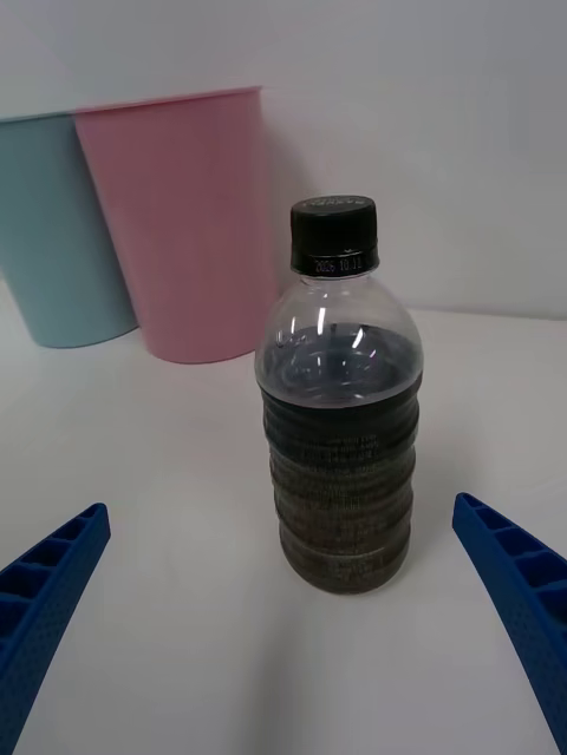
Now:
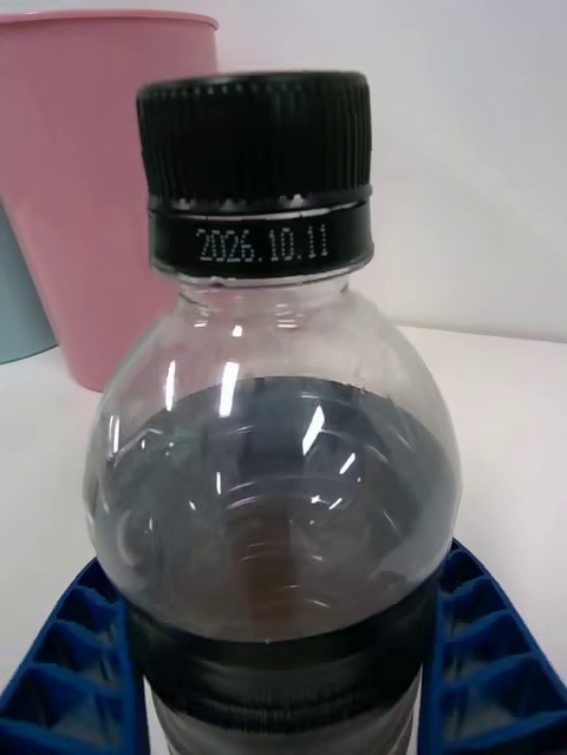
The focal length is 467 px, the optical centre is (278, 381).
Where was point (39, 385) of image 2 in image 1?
[126, 358]
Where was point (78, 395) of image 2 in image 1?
[157, 365]
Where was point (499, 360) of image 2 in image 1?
[481, 331]
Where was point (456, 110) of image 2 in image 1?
[442, 139]
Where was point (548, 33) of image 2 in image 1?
[507, 84]
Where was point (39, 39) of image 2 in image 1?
[147, 116]
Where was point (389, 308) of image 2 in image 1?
[396, 294]
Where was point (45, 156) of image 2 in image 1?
[145, 190]
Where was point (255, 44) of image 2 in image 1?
[287, 93]
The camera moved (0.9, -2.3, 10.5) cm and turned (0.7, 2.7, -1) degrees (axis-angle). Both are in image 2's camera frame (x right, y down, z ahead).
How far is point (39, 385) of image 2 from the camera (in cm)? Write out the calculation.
In image 1: (126, 358)
Lens distortion: small
Corrected for the turn = (126, 358) rotated by (-0.7, -2.7, 1) degrees = (102, 360)
Parallax in x = 102 - 39 = 63 px
Pixels from centre = 102 - 278 = -176 px
Depth = (focal length · move right - pixels from centre · move ahead) / parallax = (467 · 0.9 - (-176) · 10.5) / 63 = (420.3 - (-1848)) / 63 = 2268.3 / 63 = 36.0 cm
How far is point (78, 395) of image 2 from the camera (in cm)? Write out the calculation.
In image 1: (157, 365)
Lens distortion: small
Corrected for the turn = (157, 365) rotated by (-0.7, -2.7, 1) degrees = (134, 368)
Parallax in x = 134 - 78 = 56 px
Pixels from centre = 134 - 278 = -144 px
Depth = (focal length · move right - pixels from centre · move ahead) / parallax = (467 · 0.9 - (-144) · 10.5) / 56 = (420.3 - (-1512)) / 56 = 1932.3 / 56 = 34.5 cm
